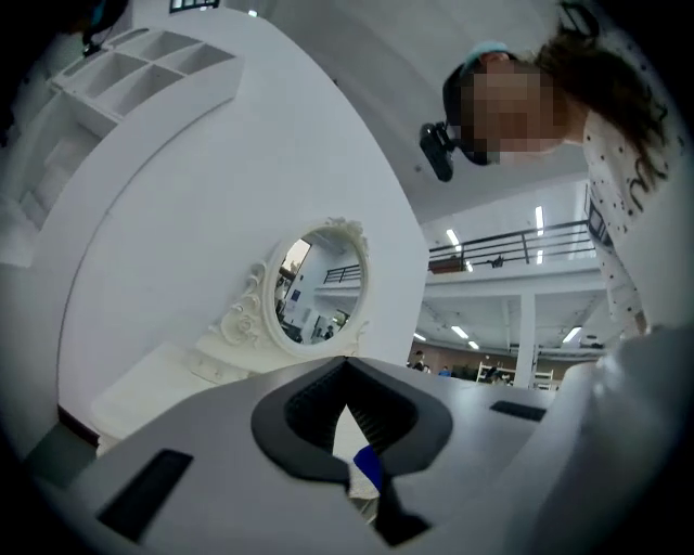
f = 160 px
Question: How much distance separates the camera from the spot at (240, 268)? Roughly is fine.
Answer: about 0.5m

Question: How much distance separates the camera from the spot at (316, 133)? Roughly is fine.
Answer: about 0.8m

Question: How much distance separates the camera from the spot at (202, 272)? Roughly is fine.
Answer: about 0.5m

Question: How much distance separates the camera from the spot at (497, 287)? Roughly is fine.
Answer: about 2.2m

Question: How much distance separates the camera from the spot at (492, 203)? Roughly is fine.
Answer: about 3.1m

